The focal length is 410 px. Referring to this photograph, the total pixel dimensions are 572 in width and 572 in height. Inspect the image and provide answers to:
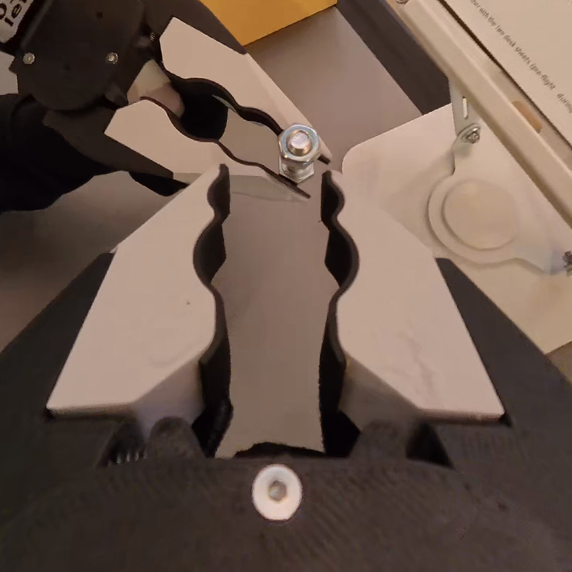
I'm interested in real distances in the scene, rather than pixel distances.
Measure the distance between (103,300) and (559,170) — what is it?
18.5 centimetres

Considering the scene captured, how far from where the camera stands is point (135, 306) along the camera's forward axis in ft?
0.266

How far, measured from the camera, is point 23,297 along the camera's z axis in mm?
373

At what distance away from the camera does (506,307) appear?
0.332 meters

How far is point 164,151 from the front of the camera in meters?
0.182

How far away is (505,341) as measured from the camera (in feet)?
0.258

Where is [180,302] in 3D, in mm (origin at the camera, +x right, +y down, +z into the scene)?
(-21, 2, 82)

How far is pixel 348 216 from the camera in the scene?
0.106 meters

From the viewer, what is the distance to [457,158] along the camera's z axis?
0.361 meters

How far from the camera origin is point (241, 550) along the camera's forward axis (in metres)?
0.051

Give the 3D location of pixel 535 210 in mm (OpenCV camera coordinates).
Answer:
(212, -69, 345)

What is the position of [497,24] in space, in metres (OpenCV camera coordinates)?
(0.108, -0.134, 0.188)

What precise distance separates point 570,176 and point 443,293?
12.9cm

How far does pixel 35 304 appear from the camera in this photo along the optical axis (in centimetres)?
37.1
